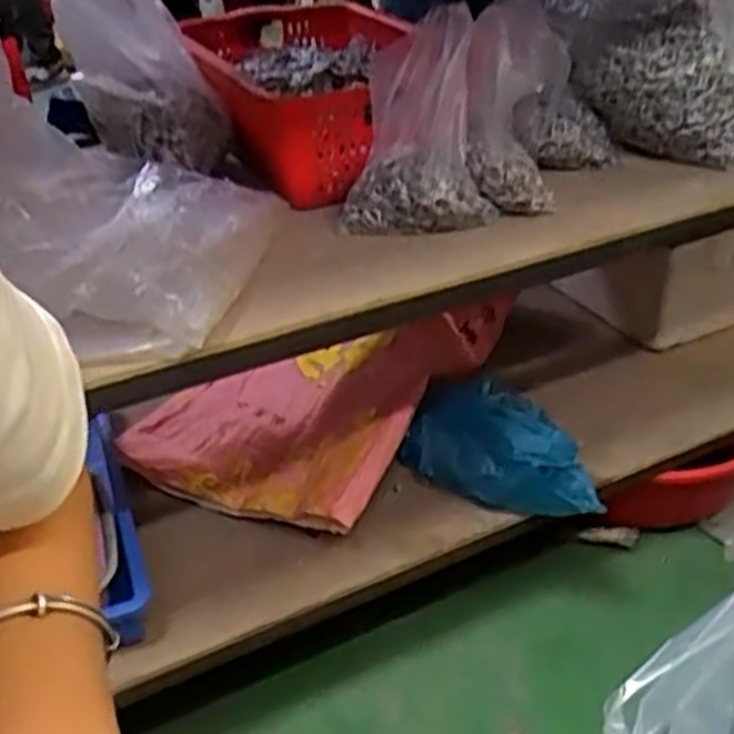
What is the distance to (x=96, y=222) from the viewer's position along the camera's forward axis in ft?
3.237

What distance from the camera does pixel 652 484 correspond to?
1253mm

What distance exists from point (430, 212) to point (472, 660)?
65.2cm

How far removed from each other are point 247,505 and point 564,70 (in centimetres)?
67.3

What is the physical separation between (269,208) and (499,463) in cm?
42.4

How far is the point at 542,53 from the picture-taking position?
1010mm

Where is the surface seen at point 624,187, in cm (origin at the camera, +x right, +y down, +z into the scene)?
(31.5, -22.0, 105.2)

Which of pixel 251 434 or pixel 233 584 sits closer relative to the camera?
pixel 233 584

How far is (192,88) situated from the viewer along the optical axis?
1.103 meters

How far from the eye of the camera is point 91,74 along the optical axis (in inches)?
43.94

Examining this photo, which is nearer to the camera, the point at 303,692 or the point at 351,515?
the point at 351,515

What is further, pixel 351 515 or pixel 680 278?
pixel 680 278

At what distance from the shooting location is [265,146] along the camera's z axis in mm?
1079

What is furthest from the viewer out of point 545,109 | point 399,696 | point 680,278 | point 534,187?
point 680,278

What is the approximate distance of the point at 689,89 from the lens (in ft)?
3.322

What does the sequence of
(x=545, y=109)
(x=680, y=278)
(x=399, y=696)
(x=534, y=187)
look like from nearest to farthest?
1. (x=534, y=187)
2. (x=545, y=109)
3. (x=399, y=696)
4. (x=680, y=278)

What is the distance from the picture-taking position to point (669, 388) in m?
1.316

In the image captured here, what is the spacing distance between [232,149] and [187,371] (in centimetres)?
44.3

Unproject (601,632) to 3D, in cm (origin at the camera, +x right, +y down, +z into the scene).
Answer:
(33.5, 38.0, 121.0)

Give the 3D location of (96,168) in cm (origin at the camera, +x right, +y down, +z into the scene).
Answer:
(-31.7, -23.2, 102.3)

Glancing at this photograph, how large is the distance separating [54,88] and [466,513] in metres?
0.775

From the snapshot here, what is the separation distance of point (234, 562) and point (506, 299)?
2.029 feet

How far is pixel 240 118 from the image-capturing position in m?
1.078
